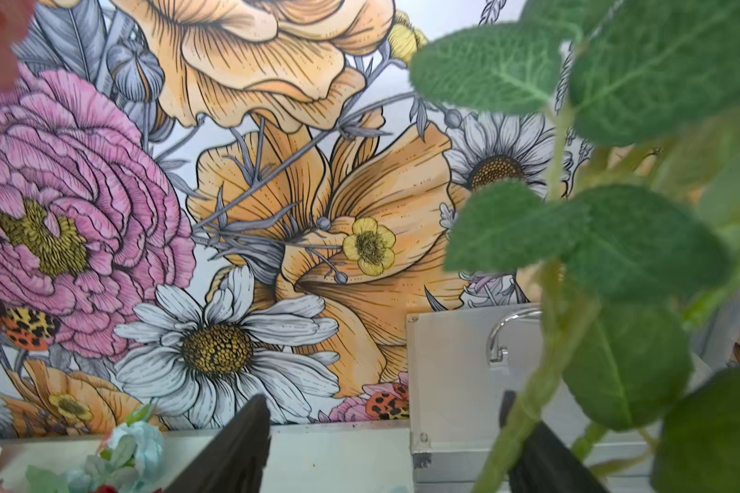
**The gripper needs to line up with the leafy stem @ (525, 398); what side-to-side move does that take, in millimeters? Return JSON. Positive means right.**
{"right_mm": 39}

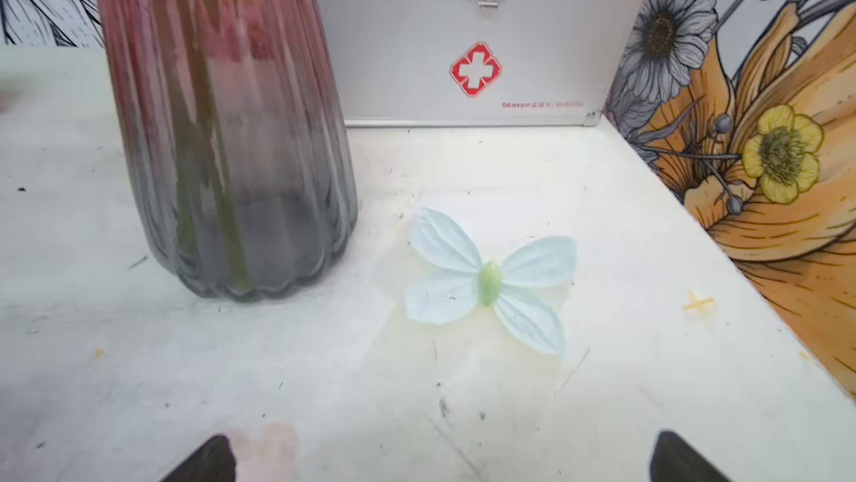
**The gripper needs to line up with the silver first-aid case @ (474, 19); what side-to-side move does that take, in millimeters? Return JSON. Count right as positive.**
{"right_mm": 21}

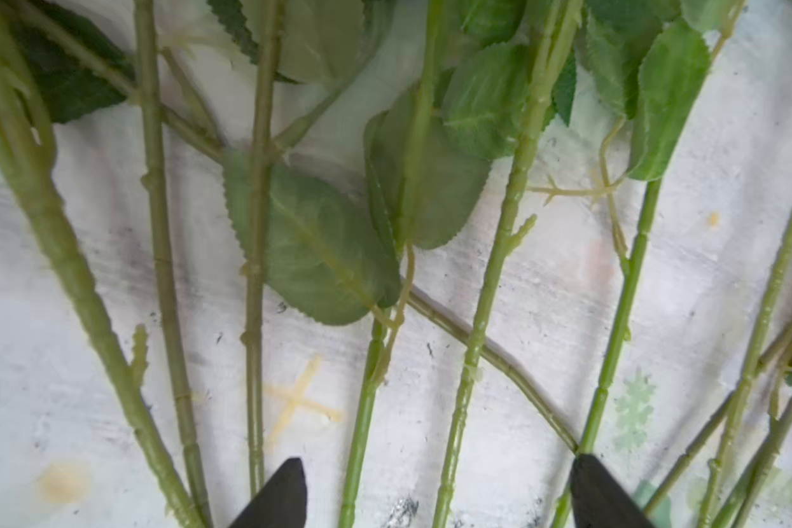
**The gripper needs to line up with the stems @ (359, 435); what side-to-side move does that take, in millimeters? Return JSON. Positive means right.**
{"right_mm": -28}

